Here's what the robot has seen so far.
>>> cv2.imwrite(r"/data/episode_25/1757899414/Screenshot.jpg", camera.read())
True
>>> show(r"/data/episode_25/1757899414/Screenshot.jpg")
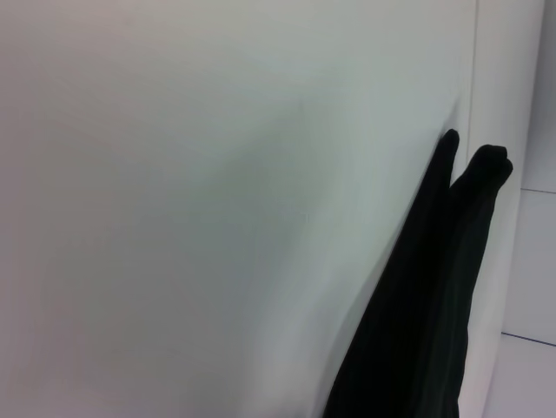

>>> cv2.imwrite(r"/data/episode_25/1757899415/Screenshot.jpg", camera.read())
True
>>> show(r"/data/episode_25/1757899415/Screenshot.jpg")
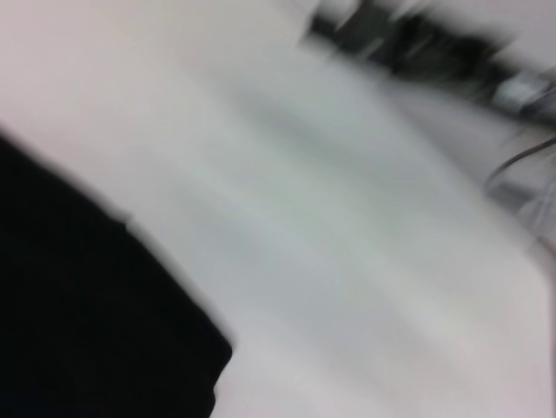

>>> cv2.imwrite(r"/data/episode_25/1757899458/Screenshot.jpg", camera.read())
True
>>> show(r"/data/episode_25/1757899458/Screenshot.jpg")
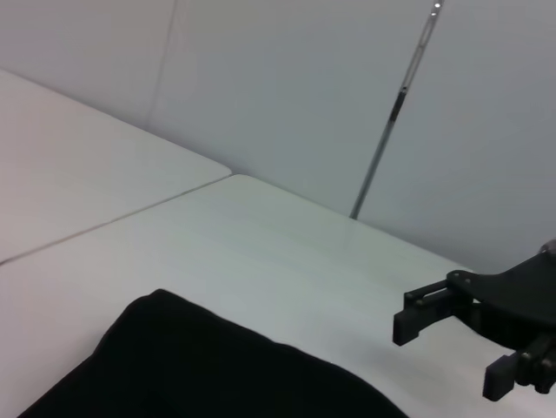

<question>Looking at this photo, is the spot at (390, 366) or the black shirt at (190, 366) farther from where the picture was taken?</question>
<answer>spot at (390, 366)</answer>
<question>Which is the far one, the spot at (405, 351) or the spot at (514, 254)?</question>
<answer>spot at (514, 254)</answer>
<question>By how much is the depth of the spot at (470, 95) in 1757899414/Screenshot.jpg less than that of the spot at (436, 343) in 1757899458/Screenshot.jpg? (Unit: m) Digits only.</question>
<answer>0.163</answer>
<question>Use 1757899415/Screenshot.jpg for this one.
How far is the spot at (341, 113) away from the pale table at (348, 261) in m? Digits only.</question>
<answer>0.238</answer>
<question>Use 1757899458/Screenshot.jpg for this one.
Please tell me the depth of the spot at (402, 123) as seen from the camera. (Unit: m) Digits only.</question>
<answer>0.769</answer>
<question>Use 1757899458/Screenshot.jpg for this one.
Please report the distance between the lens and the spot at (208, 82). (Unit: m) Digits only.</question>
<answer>0.849</answer>
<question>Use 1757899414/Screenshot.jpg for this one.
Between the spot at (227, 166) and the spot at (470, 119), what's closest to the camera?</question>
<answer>spot at (227, 166)</answer>
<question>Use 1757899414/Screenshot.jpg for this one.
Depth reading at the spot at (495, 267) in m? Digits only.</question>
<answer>0.789</answer>
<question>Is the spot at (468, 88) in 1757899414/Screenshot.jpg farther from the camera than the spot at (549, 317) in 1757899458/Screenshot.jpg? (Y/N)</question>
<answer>Y</answer>
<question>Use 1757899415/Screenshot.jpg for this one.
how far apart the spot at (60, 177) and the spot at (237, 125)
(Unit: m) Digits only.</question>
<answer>0.194</answer>
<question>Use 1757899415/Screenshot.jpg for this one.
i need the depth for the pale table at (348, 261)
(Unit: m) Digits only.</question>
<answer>0.449</answer>
